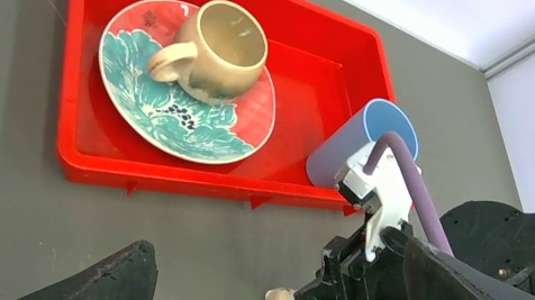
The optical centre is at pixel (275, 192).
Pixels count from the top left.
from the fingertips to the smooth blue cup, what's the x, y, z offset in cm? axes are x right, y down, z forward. (12.9, -11.1, 39.5)
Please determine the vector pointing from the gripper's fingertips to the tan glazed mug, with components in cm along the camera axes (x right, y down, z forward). (-6.1, -15.6, 29.4)
